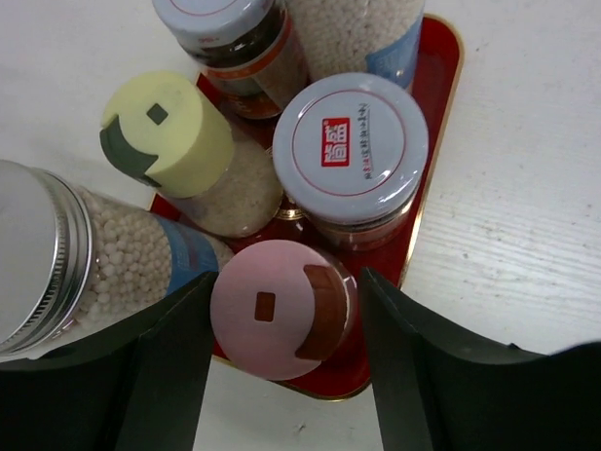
In this photo, of the lilac lid at (351, 147) and the screw cap at (32, 253), the one closer to the camera is the screw cap.
Looking at the yellow-green cap at (173, 137) and the pink cap at (271, 332), the camera sits closer to the pink cap.
The spot at (319, 187) appears at a camera distance of 15.0 centimeters.
The image puts the spot at (367, 440) at a depth of 21.7 centimeters.
Looking through the camera, the spot at (185, 310) is about 10.6 centimeters away.
